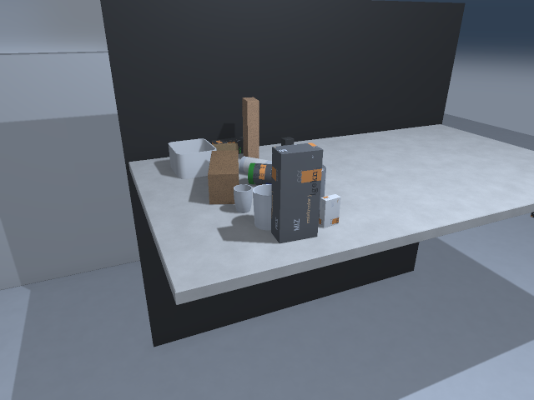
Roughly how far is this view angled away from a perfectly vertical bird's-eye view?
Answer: 65°
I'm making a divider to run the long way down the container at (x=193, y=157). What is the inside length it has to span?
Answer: 139 mm
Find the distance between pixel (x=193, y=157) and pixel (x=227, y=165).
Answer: 173 mm
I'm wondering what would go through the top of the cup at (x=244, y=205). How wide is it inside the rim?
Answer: 43 mm
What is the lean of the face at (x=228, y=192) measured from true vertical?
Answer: 0°
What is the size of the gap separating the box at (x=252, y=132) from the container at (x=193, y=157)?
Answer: 129 mm
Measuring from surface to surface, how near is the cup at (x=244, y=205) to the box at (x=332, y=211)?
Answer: 175 mm
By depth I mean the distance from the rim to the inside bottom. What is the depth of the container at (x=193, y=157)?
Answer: 75 mm
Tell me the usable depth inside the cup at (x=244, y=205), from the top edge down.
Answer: 58 mm
